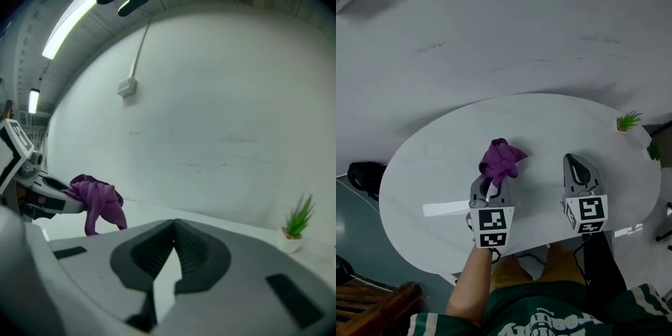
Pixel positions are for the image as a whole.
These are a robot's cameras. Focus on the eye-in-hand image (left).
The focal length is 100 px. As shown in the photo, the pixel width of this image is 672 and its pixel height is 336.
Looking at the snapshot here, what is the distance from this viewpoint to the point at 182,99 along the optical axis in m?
0.339

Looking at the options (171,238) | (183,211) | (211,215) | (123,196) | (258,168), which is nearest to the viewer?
(171,238)

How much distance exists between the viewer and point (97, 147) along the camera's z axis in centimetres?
55.3

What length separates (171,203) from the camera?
0.381 meters

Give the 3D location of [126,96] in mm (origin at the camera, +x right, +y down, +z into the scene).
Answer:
(-228, -383, 447)

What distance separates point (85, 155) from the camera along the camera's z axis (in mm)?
629

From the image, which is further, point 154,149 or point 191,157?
point 154,149

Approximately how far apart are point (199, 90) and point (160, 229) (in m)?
0.437

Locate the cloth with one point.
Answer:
[99,205]

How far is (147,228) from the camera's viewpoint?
85 mm

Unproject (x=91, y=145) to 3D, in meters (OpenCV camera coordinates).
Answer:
(-0.523, -0.155, 0.583)

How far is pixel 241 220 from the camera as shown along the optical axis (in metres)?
0.277

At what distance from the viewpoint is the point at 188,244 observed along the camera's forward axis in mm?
73

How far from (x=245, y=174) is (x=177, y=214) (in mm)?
279

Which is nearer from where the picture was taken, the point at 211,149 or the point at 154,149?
the point at 211,149

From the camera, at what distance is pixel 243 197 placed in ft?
0.906

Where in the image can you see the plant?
(297, 227)

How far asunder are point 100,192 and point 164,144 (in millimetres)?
279

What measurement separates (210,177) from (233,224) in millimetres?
176
